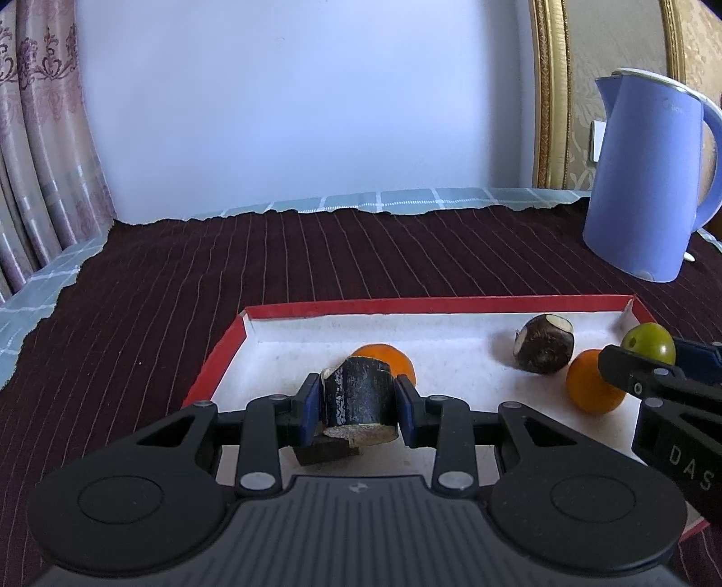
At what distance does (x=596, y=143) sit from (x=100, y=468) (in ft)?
2.633

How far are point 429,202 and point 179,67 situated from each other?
0.720m

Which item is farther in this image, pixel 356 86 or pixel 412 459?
pixel 356 86

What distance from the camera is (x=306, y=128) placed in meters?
0.699

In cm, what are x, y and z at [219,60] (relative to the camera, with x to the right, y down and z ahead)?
(-33.1, -57.2, 60.2)

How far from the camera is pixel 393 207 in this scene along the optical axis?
0.475 m

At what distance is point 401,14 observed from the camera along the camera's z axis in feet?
1.687

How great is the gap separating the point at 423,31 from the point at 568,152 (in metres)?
0.393

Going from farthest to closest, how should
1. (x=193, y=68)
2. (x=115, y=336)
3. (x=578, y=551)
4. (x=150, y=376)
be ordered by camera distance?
(x=193, y=68) > (x=115, y=336) > (x=150, y=376) > (x=578, y=551)

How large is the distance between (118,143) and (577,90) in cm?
118.3

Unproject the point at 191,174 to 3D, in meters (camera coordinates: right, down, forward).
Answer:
(-0.452, -0.341, 0.789)

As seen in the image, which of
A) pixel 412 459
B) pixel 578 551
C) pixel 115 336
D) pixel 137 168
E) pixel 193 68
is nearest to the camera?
pixel 578 551

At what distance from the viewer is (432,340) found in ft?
0.790

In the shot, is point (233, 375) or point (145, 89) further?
point (145, 89)

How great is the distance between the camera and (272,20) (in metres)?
0.541

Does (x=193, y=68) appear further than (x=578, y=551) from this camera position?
Yes

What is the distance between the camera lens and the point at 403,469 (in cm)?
16.6

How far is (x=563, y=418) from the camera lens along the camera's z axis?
0.568 feet

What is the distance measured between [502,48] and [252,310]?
723 millimetres

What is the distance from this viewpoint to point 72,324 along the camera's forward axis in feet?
1.002

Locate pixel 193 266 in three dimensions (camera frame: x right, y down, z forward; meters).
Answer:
(-0.205, -0.043, 0.383)

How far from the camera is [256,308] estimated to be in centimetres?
23.7

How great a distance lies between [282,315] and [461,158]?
635 millimetres
